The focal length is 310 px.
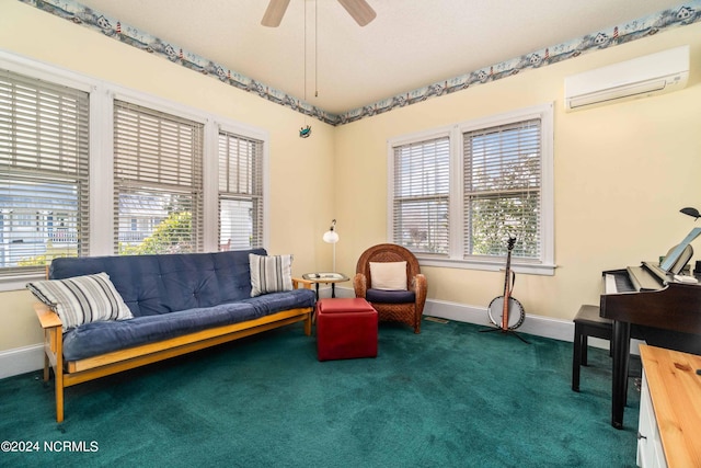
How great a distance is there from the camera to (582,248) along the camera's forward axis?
9.90ft

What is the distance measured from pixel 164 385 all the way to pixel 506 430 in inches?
87.8

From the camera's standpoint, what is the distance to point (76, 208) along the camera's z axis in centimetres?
261

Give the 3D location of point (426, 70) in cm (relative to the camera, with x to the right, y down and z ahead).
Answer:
(88, -188, 359)

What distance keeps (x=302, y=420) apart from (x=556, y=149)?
3.33m

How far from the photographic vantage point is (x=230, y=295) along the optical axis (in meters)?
3.11

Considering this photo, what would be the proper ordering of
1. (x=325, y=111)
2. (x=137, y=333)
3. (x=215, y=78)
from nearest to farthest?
(x=137, y=333), (x=215, y=78), (x=325, y=111)

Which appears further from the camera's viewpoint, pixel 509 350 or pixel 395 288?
pixel 395 288

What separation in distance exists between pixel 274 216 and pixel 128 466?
2.95 meters

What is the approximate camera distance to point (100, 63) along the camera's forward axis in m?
2.68

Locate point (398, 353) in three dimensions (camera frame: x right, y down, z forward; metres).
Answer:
(0.43, 1.08, 2.81)

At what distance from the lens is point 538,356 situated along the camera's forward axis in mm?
2717

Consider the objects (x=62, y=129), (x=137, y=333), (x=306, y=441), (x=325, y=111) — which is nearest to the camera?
(x=306, y=441)

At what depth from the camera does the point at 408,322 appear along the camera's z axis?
11.0 feet

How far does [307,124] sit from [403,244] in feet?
7.26

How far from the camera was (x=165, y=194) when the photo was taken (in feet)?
10.3

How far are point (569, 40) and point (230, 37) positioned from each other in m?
3.27

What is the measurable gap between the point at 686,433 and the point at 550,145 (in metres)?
2.92

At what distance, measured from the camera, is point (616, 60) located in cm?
282

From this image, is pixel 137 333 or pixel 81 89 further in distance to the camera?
pixel 81 89

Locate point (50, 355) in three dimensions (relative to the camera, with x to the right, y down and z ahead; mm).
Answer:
(-1966, 798, 2047)

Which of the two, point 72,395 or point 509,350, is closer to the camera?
point 72,395

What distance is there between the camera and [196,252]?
11.0 feet
